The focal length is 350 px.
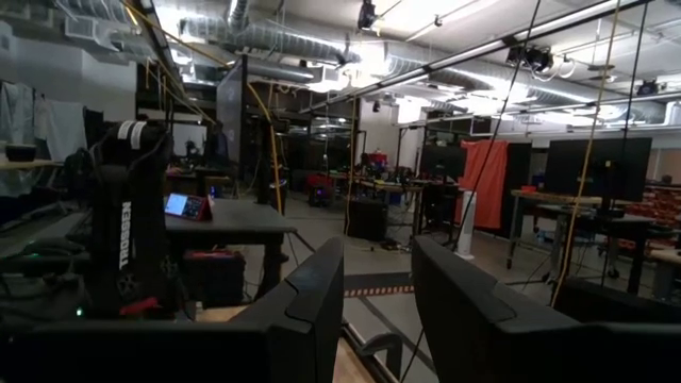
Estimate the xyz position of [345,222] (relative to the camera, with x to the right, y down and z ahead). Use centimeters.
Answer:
(2.4, 43.8, 505.7)

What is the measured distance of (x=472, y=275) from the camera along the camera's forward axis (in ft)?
0.254

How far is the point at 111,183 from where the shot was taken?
45.9 cm

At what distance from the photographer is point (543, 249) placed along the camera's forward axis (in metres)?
4.310

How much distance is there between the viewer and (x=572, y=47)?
4.179 metres

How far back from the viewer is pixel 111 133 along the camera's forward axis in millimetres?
506

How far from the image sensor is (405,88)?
5.394 m

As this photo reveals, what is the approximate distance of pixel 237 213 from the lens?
50.11 inches

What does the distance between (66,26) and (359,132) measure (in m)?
4.145

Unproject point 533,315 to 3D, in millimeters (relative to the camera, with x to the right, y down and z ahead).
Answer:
(33, 22, 60)

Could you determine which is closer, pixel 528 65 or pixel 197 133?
pixel 528 65

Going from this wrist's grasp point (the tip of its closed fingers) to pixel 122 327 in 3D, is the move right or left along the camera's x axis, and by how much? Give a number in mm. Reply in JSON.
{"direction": "left", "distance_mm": 33}

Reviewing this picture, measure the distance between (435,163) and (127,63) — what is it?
15.773 feet

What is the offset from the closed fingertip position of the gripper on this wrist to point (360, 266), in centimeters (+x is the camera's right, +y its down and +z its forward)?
(16.9, 78.1, 364.7)

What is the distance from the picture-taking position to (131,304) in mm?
486

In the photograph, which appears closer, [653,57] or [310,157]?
[653,57]

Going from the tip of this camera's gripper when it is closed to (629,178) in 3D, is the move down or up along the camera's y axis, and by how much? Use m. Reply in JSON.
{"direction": "up", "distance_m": 0.108}

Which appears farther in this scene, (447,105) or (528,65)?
(447,105)

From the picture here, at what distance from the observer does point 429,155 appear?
454.7 cm

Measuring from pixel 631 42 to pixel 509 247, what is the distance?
266.8cm

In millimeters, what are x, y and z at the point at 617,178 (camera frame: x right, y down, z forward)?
(1707, -91, 2129)

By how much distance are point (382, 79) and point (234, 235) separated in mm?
4510

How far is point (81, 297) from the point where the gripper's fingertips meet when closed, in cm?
43.5

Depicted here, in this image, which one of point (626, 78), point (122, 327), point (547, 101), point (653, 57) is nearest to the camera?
point (122, 327)

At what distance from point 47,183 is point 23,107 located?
853mm

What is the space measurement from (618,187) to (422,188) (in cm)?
252.4

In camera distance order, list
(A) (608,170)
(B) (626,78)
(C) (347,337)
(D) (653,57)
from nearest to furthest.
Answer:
(C) (347,337), (A) (608,170), (D) (653,57), (B) (626,78)
